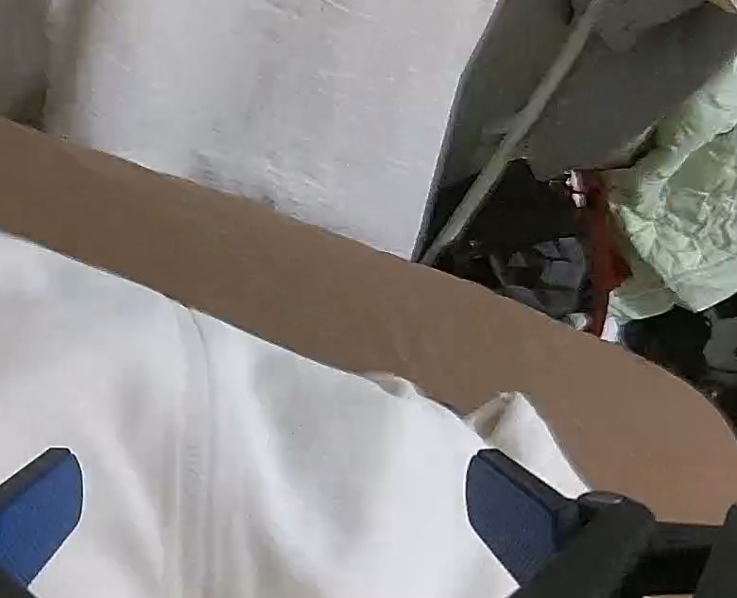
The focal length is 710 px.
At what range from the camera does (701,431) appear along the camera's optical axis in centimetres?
66.7

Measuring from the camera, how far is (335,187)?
77.4 centimetres

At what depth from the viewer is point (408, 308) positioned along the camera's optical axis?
1.866ft

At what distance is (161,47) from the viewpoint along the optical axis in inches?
23.79

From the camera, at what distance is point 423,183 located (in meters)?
0.81

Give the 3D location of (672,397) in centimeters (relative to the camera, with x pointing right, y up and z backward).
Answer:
(32.5, -10.1, -69.0)

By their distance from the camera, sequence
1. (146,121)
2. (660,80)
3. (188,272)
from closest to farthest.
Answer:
(188,272) < (146,121) < (660,80)

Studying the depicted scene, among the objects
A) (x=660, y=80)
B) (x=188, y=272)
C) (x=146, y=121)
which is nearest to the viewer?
(x=188, y=272)

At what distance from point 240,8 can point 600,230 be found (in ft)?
2.30

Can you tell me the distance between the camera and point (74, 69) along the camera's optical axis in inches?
23.86

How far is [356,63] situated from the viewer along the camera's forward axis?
71.5 centimetres

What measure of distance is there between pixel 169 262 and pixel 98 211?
0.230 feet

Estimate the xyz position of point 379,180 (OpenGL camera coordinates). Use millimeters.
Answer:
(14, 134, -789)

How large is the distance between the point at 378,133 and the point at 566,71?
374mm

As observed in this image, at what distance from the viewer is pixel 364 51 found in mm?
712

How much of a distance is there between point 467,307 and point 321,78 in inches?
11.34

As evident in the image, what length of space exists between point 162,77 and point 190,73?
0.094 feet

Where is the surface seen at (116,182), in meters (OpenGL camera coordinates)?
(-0.195, 0.092, -0.519)

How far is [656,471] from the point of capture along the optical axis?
0.57 meters

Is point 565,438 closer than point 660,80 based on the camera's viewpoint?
Yes

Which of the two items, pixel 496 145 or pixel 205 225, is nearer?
pixel 205 225

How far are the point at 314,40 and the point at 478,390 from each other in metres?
0.39

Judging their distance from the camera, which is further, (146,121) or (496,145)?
(496,145)
